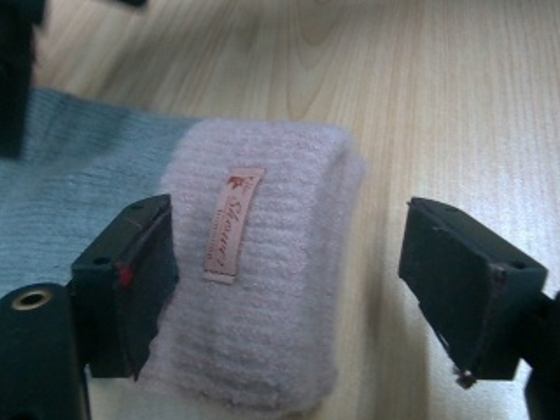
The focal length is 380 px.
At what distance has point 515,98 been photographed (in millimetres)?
143

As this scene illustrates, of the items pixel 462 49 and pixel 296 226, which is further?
pixel 462 49

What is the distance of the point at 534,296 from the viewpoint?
6.8 cm

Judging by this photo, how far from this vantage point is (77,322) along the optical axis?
0.062 m

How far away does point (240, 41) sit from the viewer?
7.34 inches

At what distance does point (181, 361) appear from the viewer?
0.327 ft

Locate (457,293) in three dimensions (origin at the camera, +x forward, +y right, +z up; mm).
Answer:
(77, 35, -16)

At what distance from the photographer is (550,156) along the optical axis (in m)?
0.131

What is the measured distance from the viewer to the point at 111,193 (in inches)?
5.11

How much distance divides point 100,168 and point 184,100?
0.054 meters

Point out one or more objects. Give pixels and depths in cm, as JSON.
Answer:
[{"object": "knit glove", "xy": [251, 289], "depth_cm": 10.0}]

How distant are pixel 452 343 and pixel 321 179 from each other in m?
0.053

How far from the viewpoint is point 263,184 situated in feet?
0.364

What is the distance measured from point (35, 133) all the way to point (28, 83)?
0.214 ft

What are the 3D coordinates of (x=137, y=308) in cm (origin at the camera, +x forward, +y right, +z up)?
(7.0, -2.7, -1.9)

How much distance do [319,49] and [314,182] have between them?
0.091m

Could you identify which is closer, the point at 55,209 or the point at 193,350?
the point at 193,350

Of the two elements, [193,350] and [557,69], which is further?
[557,69]
